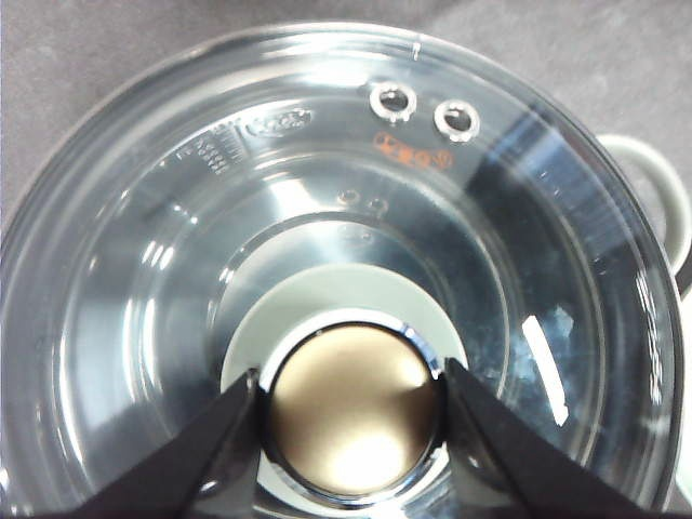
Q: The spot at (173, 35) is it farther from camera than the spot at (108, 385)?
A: Yes
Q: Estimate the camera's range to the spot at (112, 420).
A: Around 20.1 cm.
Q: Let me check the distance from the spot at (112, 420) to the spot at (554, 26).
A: Roughly 34.6 cm.
